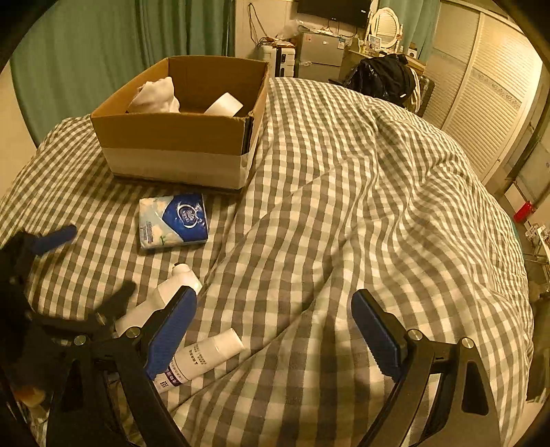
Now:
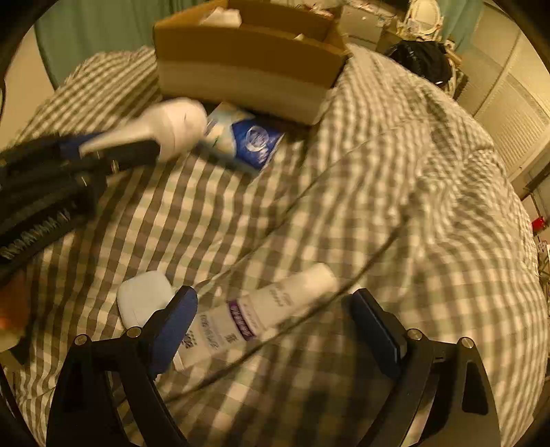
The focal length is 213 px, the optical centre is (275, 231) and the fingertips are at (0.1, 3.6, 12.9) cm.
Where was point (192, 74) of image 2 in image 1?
[130, 159]
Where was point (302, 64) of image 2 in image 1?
[211, 139]
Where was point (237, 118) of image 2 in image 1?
[166, 203]
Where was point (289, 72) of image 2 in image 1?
[203, 148]
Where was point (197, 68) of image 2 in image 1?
[132, 154]
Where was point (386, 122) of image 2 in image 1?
[324, 164]
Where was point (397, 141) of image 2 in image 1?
[329, 186]
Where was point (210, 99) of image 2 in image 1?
[150, 179]
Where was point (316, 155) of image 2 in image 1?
[241, 220]
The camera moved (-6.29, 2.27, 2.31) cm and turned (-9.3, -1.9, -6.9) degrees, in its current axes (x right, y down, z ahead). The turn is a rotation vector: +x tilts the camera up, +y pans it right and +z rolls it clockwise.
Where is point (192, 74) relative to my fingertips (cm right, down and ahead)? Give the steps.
Match in image 1: (130, 159)
Lens distortion: too large to triangulate
Depth by eye ≈ 15.5 cm
Right of the camera ≈ -8.2 cm
Down from the camera ≈ -15.5 cm
From the fingertips = (right, down, depth) - fingertips = (-8.2, -15.5, 15.5) - (0.1, 3.6, 12.9) = (-8.3, -19.1, 2.6) cm
Is that point where the fingertips would close? no
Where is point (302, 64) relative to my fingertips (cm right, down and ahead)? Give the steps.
Match in image 1: (211, 139)
Lens distortion: too large to triangulate
Depth by eye ≈ 13.8 cm
Right of the camera ≈ 2.3 cm
Down from the camera ≈ -14.1 cm
From the fingertips = (right, down, depth) - fingertips = (2.3, -14.1, 13.8) - (0.1, 3.6, 12.9) = (2.2, -17.7, 0.9) cm
Is that point where the fingertips would close? no
